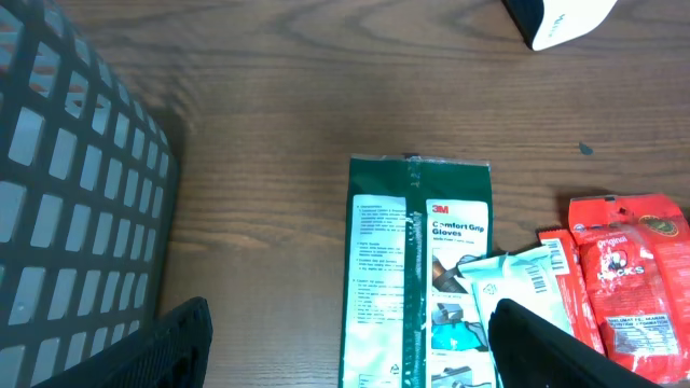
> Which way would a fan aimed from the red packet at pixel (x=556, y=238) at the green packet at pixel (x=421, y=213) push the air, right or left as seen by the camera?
left
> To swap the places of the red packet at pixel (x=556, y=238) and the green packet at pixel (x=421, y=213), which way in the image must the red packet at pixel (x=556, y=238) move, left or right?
left
